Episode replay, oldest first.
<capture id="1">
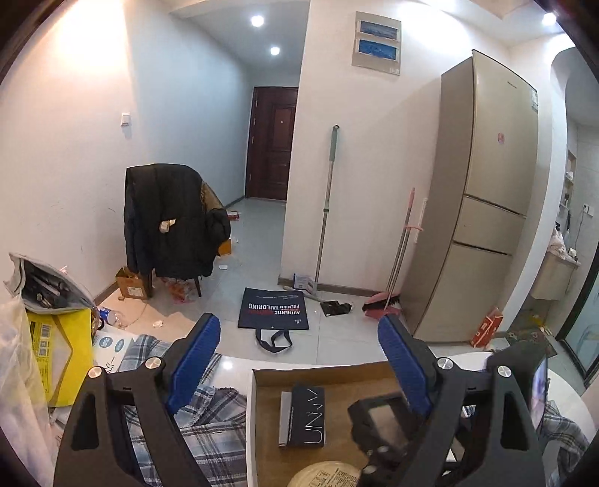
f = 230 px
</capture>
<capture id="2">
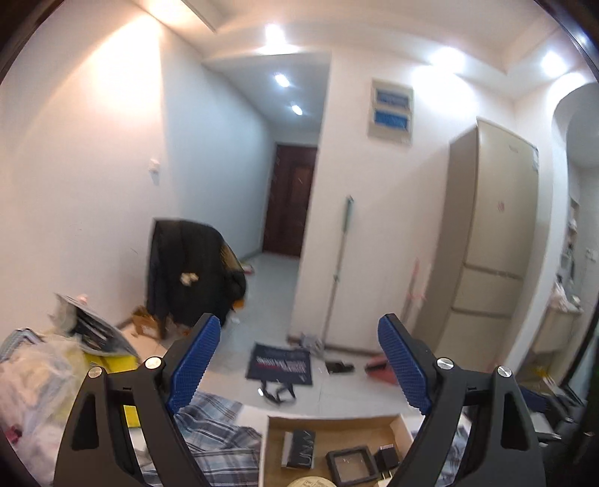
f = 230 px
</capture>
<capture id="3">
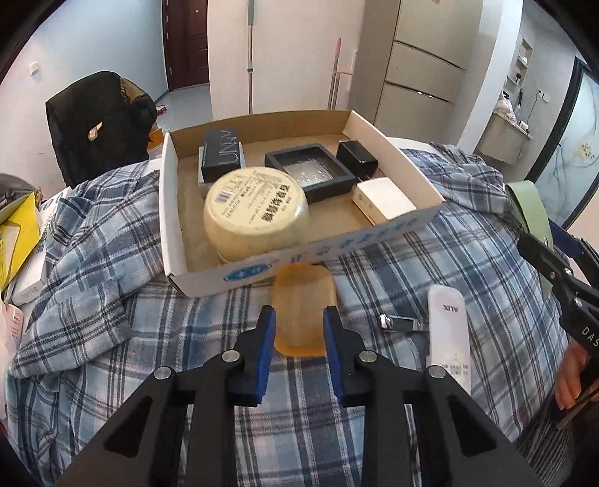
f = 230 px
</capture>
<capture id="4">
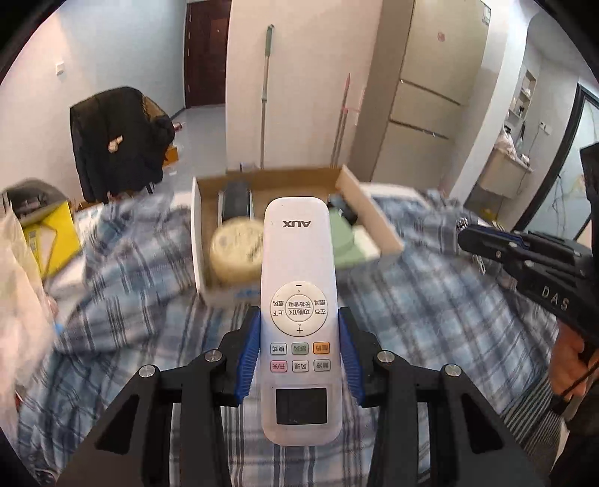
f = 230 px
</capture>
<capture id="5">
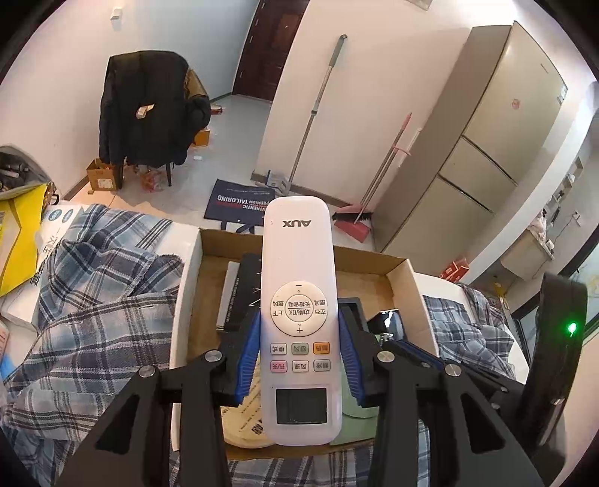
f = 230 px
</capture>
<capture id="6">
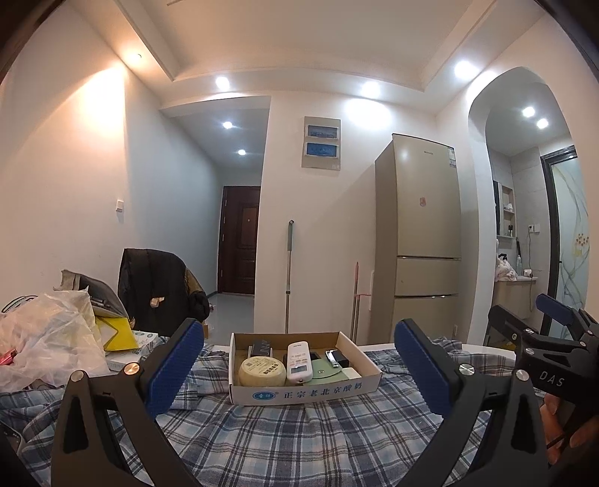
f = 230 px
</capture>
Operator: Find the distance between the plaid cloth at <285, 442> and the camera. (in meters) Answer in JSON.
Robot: {"answer_m": 0.20}
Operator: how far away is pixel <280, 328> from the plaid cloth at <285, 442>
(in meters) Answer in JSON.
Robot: {"answer_m": 1.61}
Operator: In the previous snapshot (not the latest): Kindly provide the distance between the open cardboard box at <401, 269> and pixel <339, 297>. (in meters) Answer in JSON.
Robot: {"answer_m": 0.09}
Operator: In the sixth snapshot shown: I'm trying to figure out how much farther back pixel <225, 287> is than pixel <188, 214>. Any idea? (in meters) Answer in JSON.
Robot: {"answer_m": 1.36}
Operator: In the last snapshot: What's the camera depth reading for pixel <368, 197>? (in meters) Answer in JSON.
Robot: {"answer_m": 1.78}
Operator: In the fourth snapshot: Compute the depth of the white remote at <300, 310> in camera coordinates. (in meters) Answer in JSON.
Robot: {"answer_m": 0.11}
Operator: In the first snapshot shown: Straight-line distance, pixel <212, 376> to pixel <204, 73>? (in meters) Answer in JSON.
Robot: {"answer_m": 2.93}
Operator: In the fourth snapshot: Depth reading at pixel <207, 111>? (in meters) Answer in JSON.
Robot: {"answer_m": 3.03}
